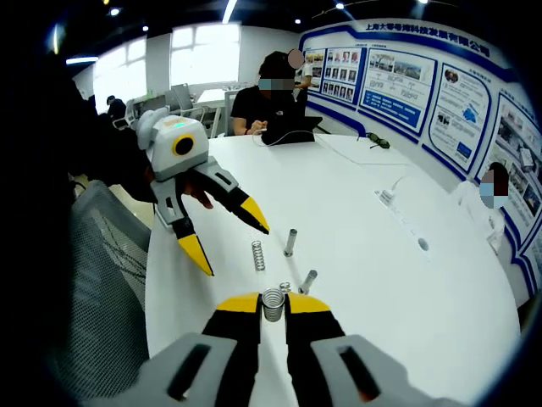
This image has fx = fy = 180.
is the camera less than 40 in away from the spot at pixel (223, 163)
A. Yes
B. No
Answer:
A
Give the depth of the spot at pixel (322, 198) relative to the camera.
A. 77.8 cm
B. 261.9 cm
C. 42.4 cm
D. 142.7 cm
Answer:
C
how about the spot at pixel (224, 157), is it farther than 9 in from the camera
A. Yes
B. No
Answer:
A
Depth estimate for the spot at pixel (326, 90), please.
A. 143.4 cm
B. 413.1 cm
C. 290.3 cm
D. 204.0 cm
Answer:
C
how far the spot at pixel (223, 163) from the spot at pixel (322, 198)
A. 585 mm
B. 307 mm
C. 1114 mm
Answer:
B
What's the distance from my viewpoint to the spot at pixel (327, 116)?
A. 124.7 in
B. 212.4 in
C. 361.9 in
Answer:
A
